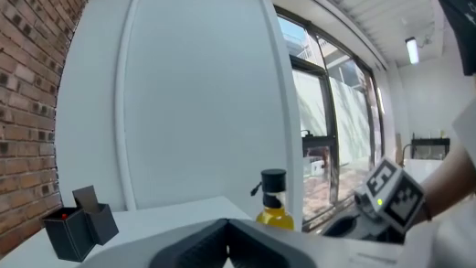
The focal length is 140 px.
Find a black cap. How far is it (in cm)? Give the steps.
Pixel: (275, 176)
Opposite edges: (262, 181), (285, 181)
Apparent span = 285 − 262 = 23 px
Real span ≈ 2.8 cm
Distance from the camera = focal length × real span / apparent span = 140 × 2.8 / 23 = 17.0 cm
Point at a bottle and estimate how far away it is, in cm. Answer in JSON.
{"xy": [275, 216], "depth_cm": 15.9}
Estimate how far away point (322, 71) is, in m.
1.196
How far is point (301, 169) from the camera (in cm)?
74.6
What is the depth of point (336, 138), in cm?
124.1
